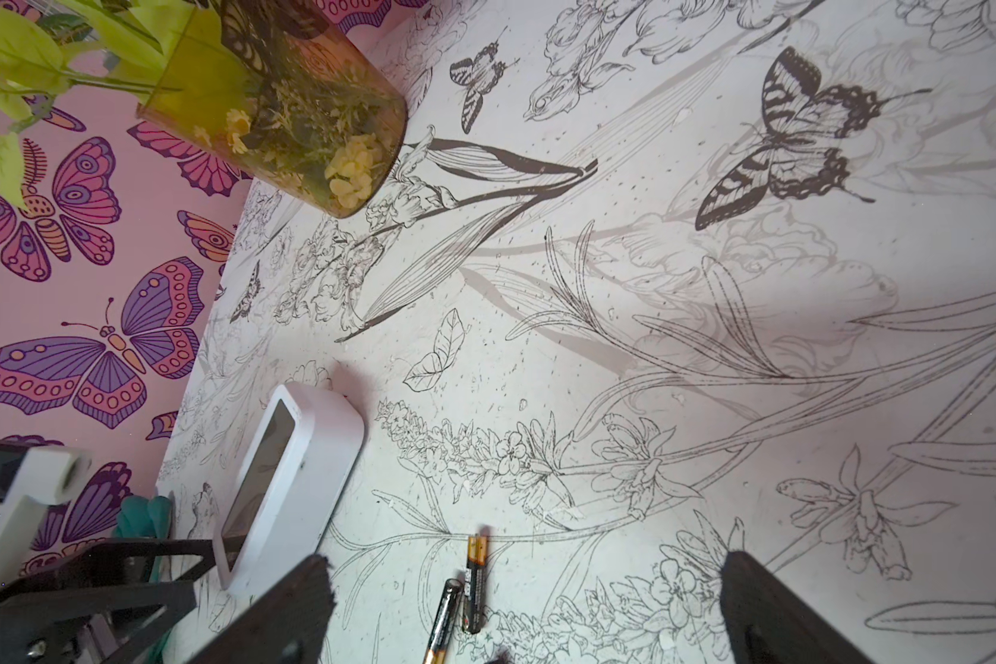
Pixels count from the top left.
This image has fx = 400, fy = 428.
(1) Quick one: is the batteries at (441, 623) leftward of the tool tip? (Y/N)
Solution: Y
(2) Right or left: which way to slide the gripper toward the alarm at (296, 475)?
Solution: Left
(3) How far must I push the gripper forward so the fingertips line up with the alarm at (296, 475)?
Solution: 14.4 cm
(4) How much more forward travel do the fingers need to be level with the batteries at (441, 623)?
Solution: 6.9 cm
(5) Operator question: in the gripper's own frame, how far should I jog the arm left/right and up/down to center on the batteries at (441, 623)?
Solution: 4.6 cm to the left, then 13.2 cm down
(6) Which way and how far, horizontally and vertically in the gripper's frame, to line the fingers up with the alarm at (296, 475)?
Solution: 15.6 cm to the left, then 10.5 cm down
